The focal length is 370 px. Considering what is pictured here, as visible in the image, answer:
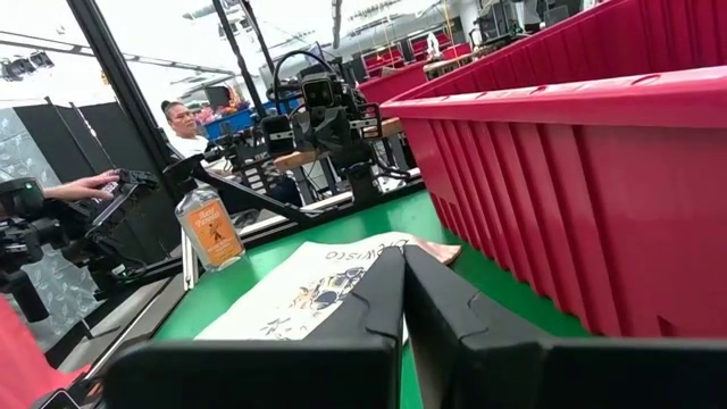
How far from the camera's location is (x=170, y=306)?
2.350 ft

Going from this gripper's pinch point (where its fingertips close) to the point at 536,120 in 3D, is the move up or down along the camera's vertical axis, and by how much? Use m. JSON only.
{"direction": "up", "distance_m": 0.069}

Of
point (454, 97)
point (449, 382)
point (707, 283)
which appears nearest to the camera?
point (449, 382)

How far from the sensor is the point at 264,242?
0.870 metres

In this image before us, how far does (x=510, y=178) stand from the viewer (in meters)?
0.301

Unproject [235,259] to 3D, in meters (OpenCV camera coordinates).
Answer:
(-0.281, 0.118, 0.813)

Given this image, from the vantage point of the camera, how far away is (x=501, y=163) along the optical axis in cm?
30.1

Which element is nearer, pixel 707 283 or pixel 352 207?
pixel 707 283

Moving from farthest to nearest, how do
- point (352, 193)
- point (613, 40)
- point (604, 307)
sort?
point (352, 193) > point (613, 40) > point (604, 307)

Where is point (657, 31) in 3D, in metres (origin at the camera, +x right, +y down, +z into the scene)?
(0.471, -0.280, 0.583)

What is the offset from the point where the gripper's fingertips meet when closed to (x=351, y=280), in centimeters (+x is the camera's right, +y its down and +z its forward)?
(-2.7, 8.9, 43.0)

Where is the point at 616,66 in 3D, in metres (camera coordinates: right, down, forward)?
(0.426, -0.235, 0.613)

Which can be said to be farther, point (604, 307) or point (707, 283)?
point (604, 307)

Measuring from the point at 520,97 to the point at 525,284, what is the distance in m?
0.233

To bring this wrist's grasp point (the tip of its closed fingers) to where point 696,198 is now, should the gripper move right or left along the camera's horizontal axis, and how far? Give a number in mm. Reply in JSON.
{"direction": "right", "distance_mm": 127}

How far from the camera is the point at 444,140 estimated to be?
0.395 m

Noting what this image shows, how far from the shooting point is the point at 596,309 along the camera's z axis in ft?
0.882

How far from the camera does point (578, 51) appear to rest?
1.969 ft

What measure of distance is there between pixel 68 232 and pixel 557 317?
0.974 meters

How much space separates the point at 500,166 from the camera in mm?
303

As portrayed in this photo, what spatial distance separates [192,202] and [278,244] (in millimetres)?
200

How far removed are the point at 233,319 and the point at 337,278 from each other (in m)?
0.170

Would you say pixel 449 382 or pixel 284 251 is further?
pixel 284 251

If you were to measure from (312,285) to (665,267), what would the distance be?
0.457 metres

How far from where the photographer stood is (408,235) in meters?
0.594

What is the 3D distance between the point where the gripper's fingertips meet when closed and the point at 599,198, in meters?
0.161

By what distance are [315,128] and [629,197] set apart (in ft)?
1.418
